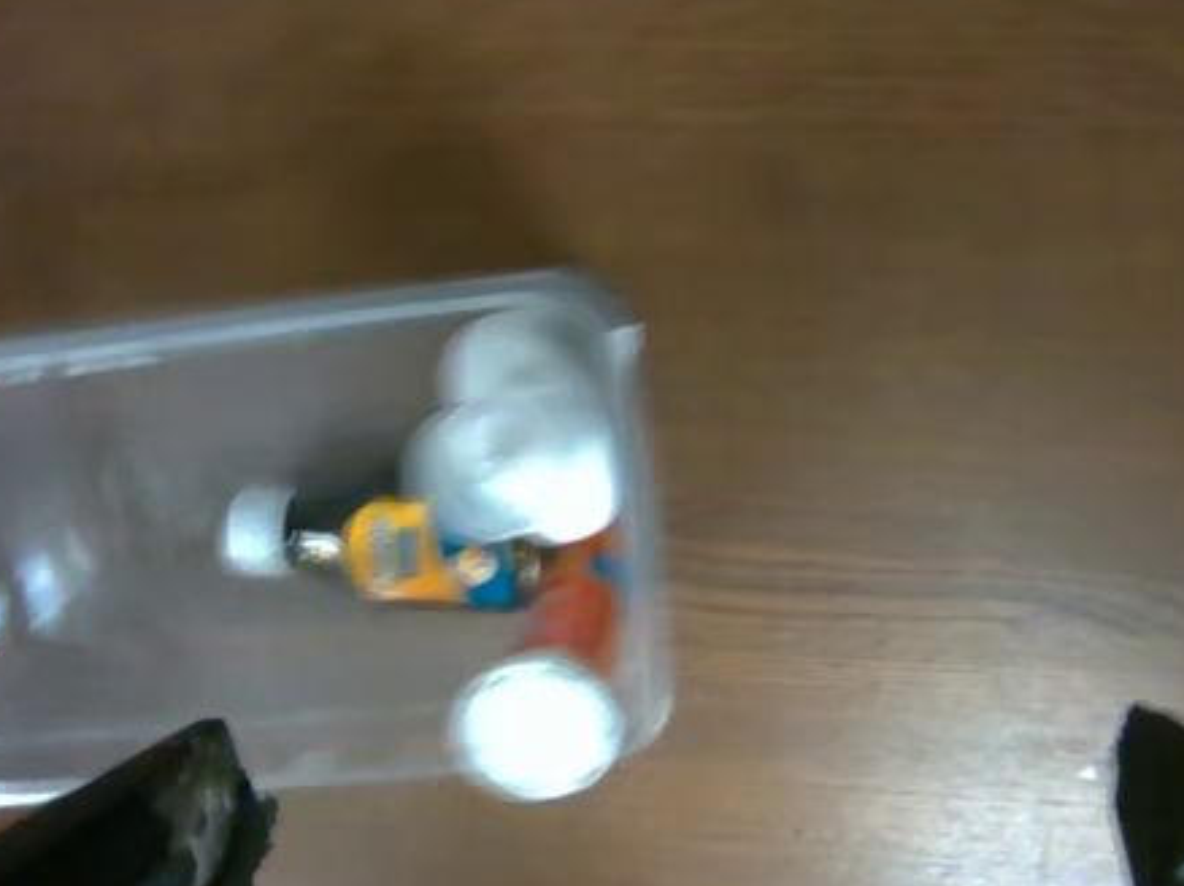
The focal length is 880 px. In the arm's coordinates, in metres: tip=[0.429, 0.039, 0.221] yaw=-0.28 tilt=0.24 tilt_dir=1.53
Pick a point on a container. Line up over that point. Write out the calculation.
Container: at (25, 625)
Going straight down, the gripper lands at: (686, 423)
Offset right in the image ≈ -0.271 m
Offset up in the image ≈ -0.092 m
Image right, in the arm's axes = (cos(yaw), sin(yaw)) = (cos(-0.28), sin(-0.28)) = (0.961, -0.276)
Image up, in the arm's axes = (-sin(yaw), cos(yaw)) = (0.276, 0.961)
Move = offset right × image right + offset up × image up = -0.271 × (0.961, -0.276) + (-0.092) × (0.276, 0.961) = (-0.286, -0.014) m
Goal = tip + move = (0.429, 0.039) + (-0.286, -0.014) = (0.143, 0.025) m
Distance to move = √((-0.286)² + (-0.014)²) = 0.286 m
Lined up already (within 0.02 m)? 0.286 ≥ 0.02, so no
